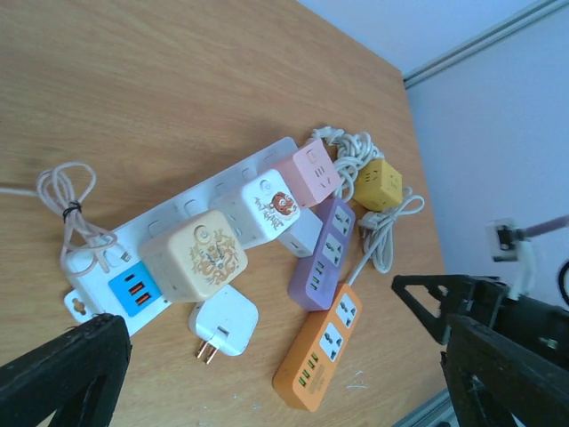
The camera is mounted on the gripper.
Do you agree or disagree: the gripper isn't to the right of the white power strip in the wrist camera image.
disagree
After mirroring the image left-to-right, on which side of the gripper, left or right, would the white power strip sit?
right
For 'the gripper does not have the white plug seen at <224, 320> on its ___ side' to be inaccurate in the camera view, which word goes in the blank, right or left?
left
